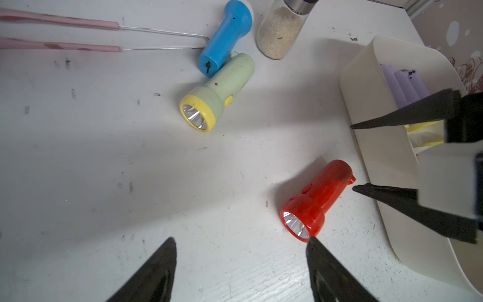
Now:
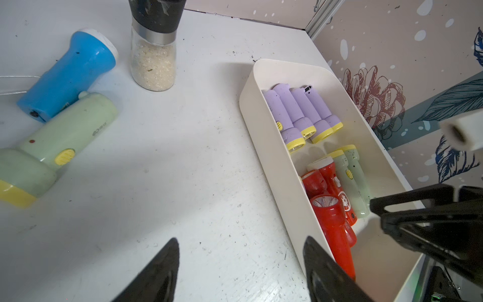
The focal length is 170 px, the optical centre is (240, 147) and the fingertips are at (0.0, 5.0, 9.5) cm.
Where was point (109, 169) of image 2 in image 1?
[245, 118]
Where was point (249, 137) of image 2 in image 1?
[346, 113]
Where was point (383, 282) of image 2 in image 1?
out of view
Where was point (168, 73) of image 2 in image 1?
[291, 42]
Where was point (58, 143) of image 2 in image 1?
[228, 89]
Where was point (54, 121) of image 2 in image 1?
[223, 72]
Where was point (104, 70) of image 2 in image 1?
[242, 36]
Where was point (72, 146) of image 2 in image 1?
[233, 93]
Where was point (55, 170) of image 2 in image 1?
[222, 110]
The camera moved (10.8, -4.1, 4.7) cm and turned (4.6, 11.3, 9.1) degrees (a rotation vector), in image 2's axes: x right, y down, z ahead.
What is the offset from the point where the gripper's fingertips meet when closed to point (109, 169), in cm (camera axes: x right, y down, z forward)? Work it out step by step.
Match in image 1: (245, 118)
Lens distortion: small
Without the rotation = (245, 118) rotated by (-4.6, -11.3, -9.1) degrees = (208, 134)
Shift in x = 208 - 109 = 99 px
Pixels from centre = 208 - 240 = -32 px
Depth = (focal length * move right - pixels from centre * move ahead) / shift = (170 * 10.8 - (-32) * 4.7) / 99 = (1836 - (-150.4)) / 99 = 1986.4 / 99 = 20.1 cm
Right of the camera ≈ -15.5 cm
Down from the camera ≈ 2.4 cm
Offset = (right, down, depth) - fingertips = (-15.5, 2.4, 20.1) - (0.0, 5.0, 9.5) = (-15.5, -2.6, 10.6) cm
Between the fingers? no
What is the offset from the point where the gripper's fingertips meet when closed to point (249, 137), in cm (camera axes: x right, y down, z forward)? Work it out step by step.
Match in image 1: (346, 113)
Lens distortion: small
Without the rotation = (346, 113) rotated by (-4.6, -11.3, -9.1) degrees = (298, 117)
Shift in x = 298 - 249 = 49 px
Pixels from centre = 298 - 240 = 58 px
Depth = (focal length * move right - pixels from centre * move ahead) / shift = (170 * 10.8 - 58 * 4.7) / 49 = (1836 - 272.6) / 49 = 1563.4 / 49 = 31.9 cm
Right of the camera = (x - centre x) * depth / focal length = (249 - 240) * 31.9 / 170 = 1.7 cm
Down from the camera = (y - centre y) * depth / focal length = (137 - 147) * 31.9 / 170 = -1.9 cm
Offset = (right, down, depth) - fingertips = (1.7, -1.9, 31.9) - (0.0, 5.0, 9.5) = (1.7, -6.9, 22.4) cm
Between the fingers? no
